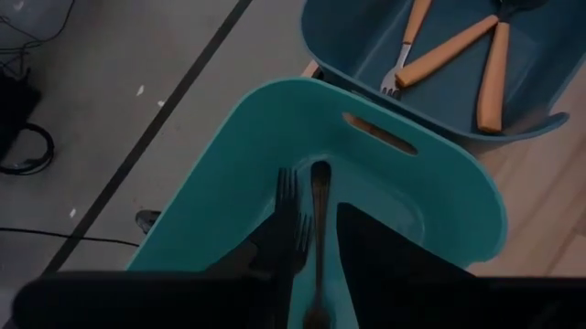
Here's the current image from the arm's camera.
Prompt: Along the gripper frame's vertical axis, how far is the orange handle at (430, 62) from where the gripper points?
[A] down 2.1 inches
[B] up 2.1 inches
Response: B

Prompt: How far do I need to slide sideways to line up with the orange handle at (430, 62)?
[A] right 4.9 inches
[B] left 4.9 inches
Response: A

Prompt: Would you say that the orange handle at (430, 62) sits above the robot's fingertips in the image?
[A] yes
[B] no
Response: A

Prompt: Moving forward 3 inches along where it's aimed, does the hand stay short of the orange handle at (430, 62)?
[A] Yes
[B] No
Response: A

